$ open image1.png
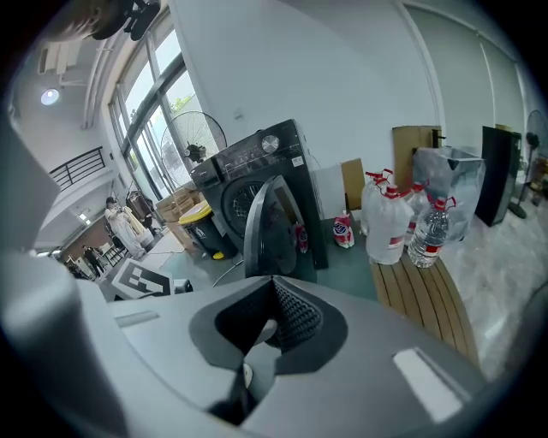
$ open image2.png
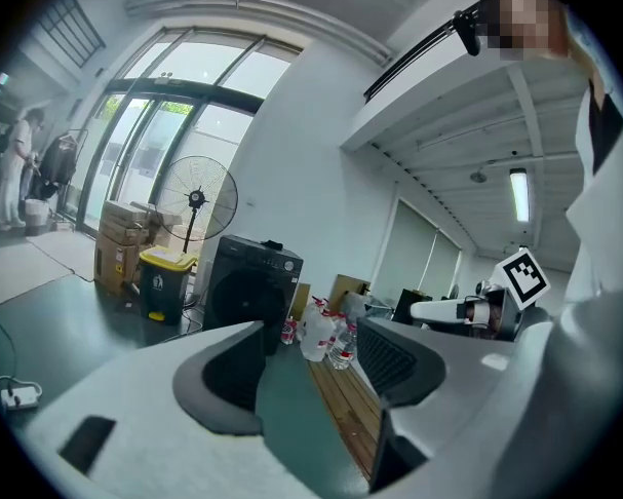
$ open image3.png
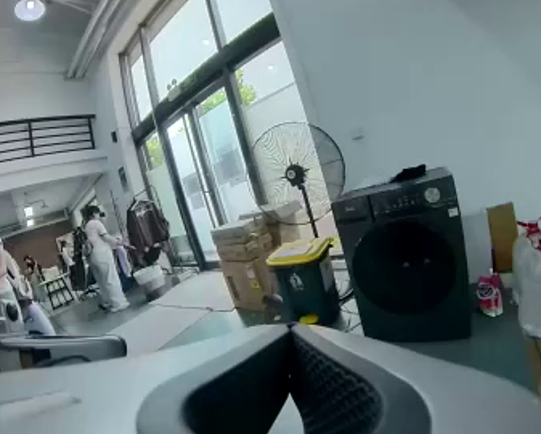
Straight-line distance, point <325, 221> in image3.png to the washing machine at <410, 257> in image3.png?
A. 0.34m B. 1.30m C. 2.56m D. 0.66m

B

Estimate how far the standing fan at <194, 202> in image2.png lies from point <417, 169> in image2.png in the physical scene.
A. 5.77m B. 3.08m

B

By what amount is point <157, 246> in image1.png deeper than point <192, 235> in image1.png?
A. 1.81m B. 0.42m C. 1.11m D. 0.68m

C

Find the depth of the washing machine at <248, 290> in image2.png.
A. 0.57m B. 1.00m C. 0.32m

B

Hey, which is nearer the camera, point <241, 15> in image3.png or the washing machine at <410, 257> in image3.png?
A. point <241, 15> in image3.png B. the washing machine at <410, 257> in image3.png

B

